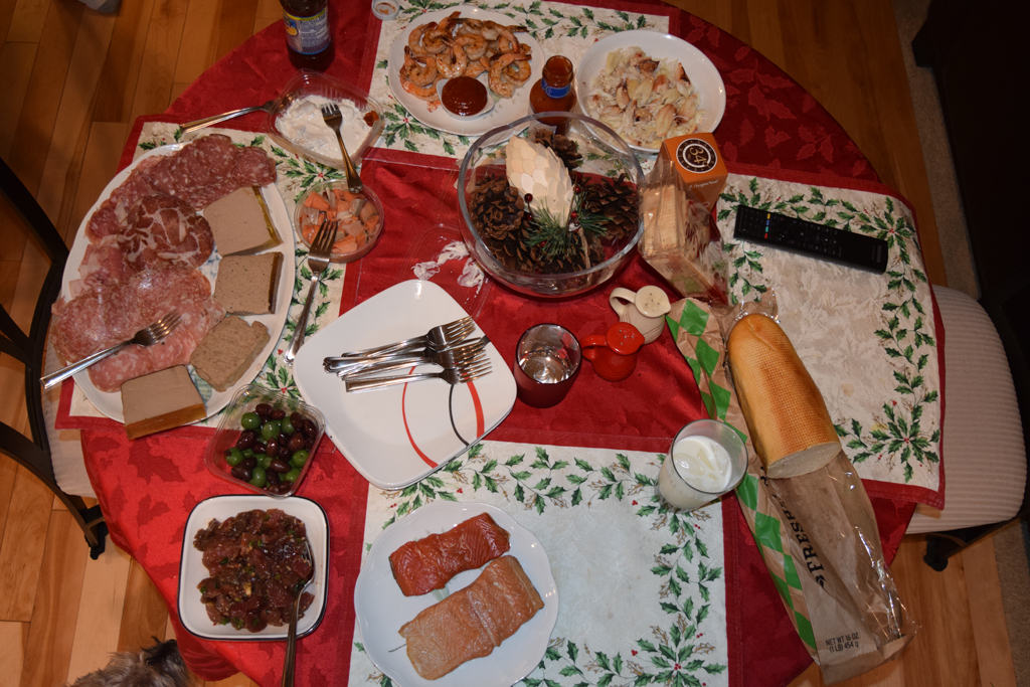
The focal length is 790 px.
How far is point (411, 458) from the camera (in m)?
1.011
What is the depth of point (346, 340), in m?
1.052
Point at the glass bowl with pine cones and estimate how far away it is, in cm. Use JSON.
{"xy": [550, 205], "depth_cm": 101.5}
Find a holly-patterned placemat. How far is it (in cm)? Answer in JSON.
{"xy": [852, 323], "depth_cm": 111.3}
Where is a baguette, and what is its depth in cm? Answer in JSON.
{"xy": [780, 399], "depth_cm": 99.6}
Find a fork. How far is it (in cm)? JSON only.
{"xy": [410, 359], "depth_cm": 105.2}
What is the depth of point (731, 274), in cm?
112.4
